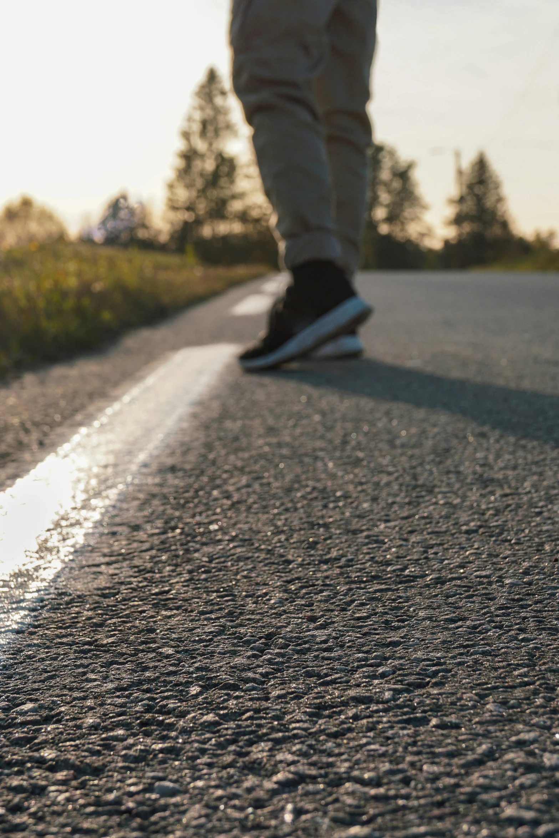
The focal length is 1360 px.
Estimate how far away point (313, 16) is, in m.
2.45
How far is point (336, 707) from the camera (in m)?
1.37
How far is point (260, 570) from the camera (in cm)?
158.1
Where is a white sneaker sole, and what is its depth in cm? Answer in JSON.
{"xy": [314, 334], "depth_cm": 256.6}
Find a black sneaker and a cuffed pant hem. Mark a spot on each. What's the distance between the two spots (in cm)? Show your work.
Black sneaker: pixel (308, 315), depth ≈ 256.4 cm
Cuffed pant hem: pixel (309, 249), depth ≈ 253.6 cm
Offset in the image plane ≈ 12.2 cm
Depth offset = 256.4 − 253.6 = 2.8 cm
Distance = √(offset in the image plane² + depth offset²) = √(12.2² + 2.8²) = 12.5 cm
